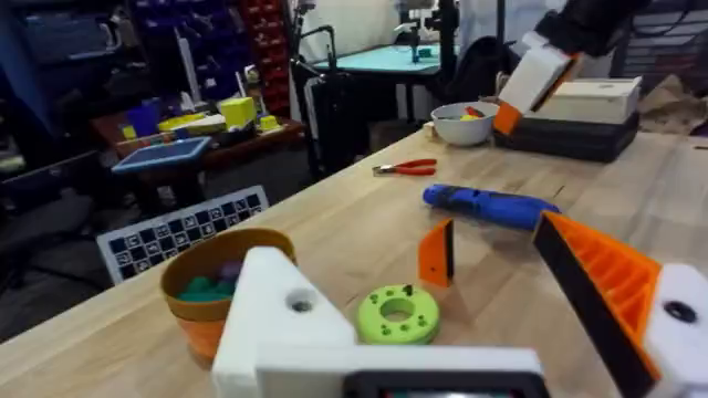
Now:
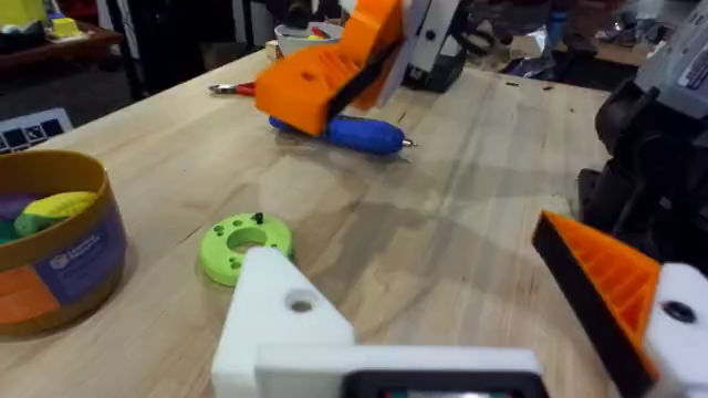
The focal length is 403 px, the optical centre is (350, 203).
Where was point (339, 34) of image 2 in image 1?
[493, 112]
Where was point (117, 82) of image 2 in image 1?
[301, 160]
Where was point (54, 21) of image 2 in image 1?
[261, 119]
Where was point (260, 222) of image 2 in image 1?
[410, 294]
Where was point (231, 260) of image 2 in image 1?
[383, 326]
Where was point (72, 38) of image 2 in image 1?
[272, 130]
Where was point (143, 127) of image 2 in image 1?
[319, 205]
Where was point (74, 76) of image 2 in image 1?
[270, 157]
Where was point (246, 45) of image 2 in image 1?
[407, 120]
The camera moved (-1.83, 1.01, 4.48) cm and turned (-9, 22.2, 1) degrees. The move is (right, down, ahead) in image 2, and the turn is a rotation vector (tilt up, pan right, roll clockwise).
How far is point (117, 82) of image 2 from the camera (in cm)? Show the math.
In image 1: (301, 160)
Lens distortion: small
Corrected for the turn = (301, 160) rotated by (9, -22.2, -1) degrees = (119, 85)
Shift in y = 85 - 82 = 3 px, too small to triangulate
Estimated depth ≈ 300.0 cm
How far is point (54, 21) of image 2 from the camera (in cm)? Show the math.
In image 1: (261, 119)
Lens distortion: small
Corrected for the turn = (261, 119) rotated by (9, -22.2, -1) degrees = (58, 29)
Shift in y = 29 - 21 = 8 px, too small to triangulate
Estimated depth ≈ 132.2 cm
